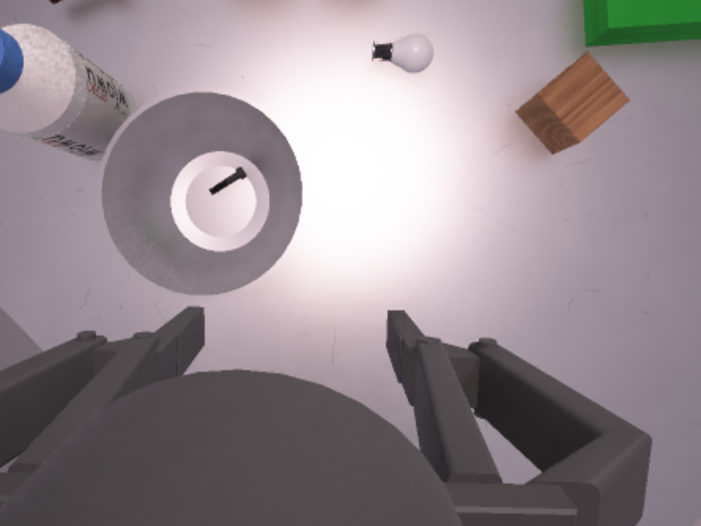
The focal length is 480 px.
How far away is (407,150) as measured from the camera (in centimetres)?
30.9

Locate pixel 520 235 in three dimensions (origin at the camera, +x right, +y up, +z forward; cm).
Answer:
(10.7, 1.8, 31.3)

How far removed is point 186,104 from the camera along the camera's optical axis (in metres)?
0.270

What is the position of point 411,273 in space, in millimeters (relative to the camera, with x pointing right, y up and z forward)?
(39, -6, 312)

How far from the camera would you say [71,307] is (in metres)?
0.307

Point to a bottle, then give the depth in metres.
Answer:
[35, 84], 0.213 metres

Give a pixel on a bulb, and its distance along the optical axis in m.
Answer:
(405, 52), 0.287 m

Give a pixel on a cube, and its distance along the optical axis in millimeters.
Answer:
(572, 104), 275 millimeters

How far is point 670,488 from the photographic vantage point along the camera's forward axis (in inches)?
12.62

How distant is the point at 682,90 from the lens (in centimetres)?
31.3

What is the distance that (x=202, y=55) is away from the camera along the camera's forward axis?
0.304 metres

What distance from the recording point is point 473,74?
309 mm

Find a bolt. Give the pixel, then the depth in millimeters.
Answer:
[229, 180], 297 millimeters

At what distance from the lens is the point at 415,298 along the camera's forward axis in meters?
0.313
